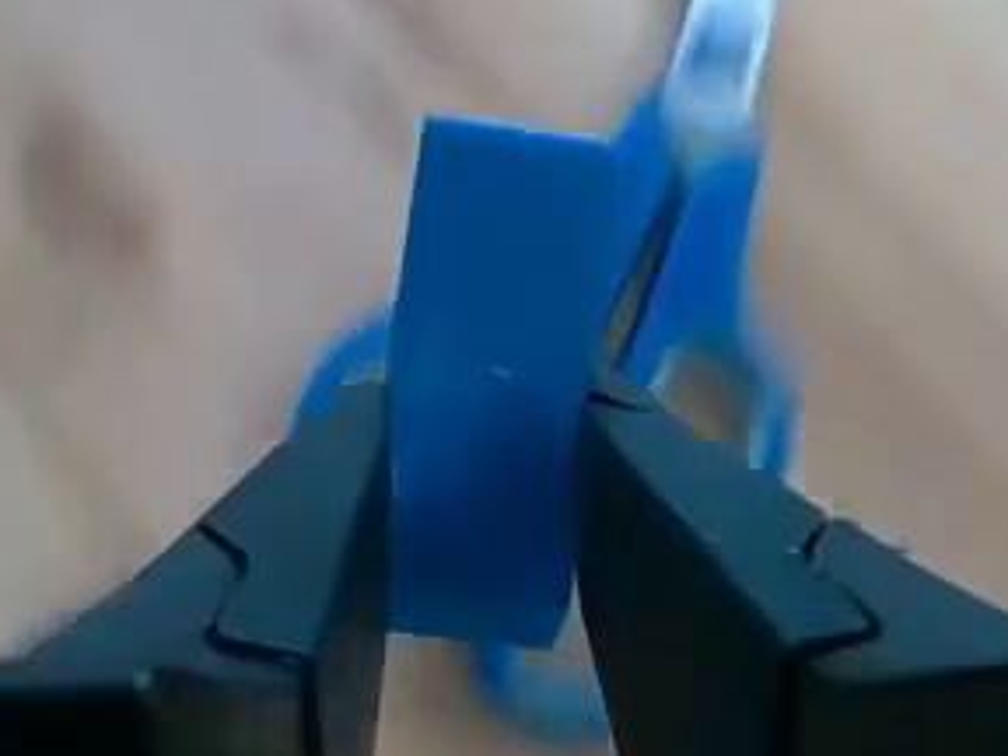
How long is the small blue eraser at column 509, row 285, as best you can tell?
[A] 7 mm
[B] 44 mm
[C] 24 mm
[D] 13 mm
[B] 44 mm
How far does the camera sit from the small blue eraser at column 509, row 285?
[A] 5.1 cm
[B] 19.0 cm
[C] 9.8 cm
[C] 9.8 cm
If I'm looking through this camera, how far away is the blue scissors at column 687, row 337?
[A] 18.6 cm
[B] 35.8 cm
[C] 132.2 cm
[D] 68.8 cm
[A] 18.6 cm
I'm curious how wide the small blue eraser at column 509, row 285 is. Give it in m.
0.017 m
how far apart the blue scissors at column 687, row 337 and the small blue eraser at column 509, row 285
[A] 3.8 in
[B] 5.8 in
[A] 3.8 in
